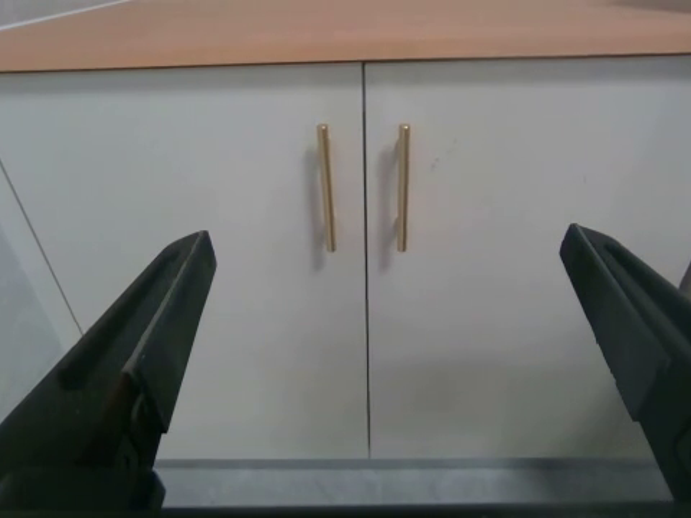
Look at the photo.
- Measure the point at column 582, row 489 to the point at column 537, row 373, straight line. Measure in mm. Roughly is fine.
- About 330 millimetres
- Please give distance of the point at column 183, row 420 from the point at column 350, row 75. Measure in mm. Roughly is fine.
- About 629 millimetres
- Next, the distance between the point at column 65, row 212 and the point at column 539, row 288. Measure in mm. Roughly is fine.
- About 608 millimetres
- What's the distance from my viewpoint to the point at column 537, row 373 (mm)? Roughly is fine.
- About 711 millimetres
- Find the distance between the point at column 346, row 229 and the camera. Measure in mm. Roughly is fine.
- About 574 millimetres
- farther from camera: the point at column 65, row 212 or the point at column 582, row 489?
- The point at column 582, row 489
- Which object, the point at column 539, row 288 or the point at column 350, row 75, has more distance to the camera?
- The point at column 539, row 288
